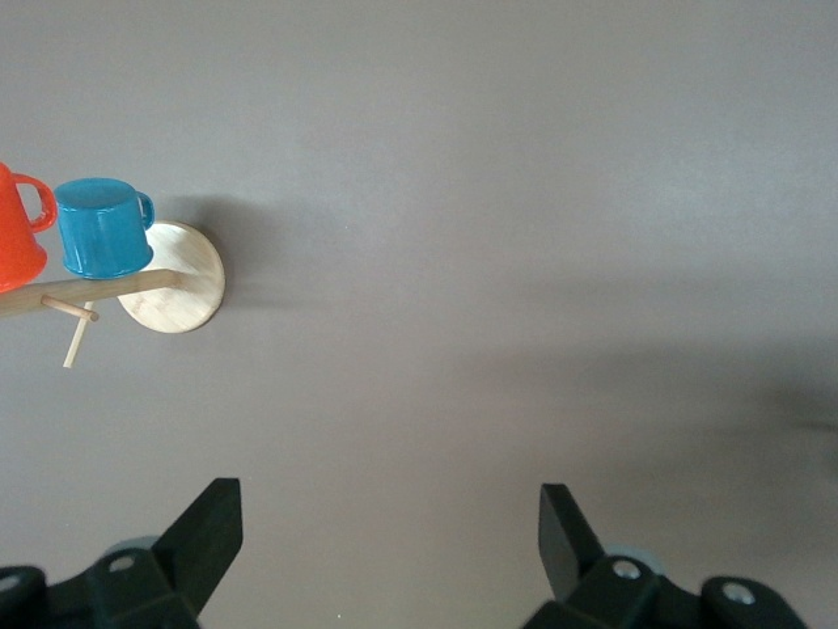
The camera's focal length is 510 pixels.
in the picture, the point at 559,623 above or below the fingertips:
below
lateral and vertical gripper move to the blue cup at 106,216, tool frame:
26 centimeters left and 13 centimeters up
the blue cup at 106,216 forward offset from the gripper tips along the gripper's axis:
28 centimeters
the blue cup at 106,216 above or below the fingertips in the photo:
above
